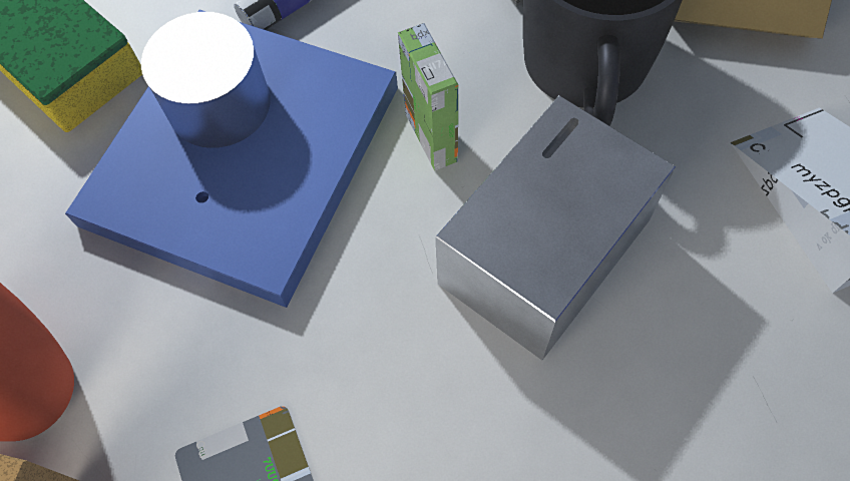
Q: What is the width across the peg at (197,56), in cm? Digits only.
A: 5.4
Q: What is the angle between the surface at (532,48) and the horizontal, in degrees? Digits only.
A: 86
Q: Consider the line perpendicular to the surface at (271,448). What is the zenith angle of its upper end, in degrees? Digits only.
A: 0
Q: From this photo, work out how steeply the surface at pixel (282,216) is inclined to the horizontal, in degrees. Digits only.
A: 0
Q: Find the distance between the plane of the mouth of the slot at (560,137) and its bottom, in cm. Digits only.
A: 0.6
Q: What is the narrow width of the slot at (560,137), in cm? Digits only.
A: 0.4
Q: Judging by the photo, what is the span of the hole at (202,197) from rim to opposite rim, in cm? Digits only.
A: 0.7
